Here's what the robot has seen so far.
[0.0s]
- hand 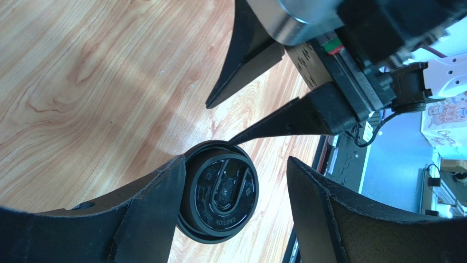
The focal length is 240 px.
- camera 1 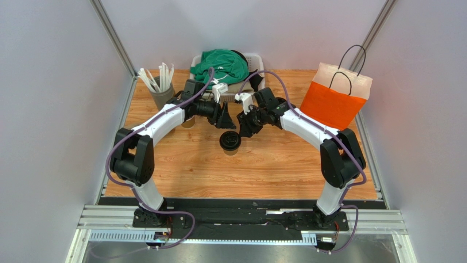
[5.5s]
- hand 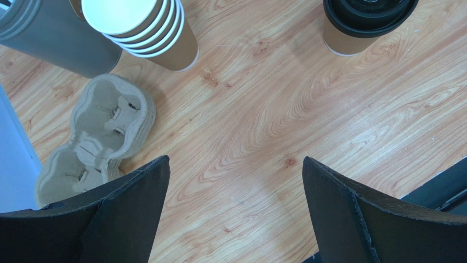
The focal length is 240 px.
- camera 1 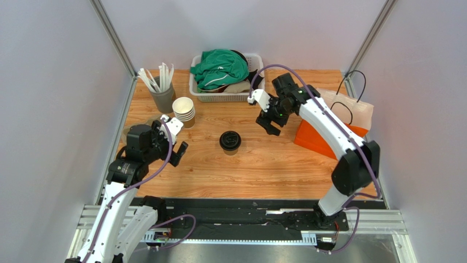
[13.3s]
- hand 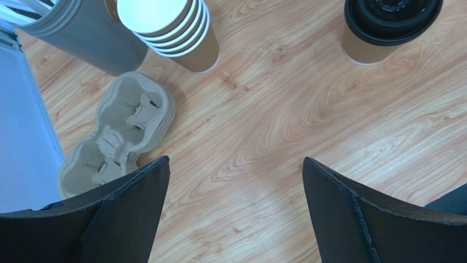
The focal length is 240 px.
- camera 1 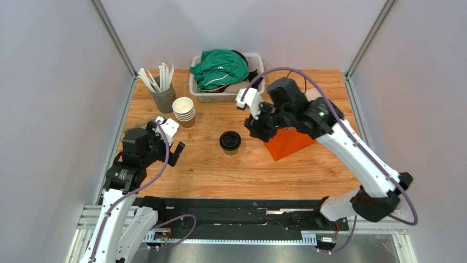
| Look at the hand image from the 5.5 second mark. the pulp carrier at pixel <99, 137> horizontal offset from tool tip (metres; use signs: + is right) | -0.190 |
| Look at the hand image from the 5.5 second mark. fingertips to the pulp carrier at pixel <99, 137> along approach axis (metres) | 0.121 |
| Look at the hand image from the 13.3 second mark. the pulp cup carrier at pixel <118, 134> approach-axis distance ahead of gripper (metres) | 0.129 |
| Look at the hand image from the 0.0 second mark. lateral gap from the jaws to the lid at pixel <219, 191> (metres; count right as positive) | -0.014 |
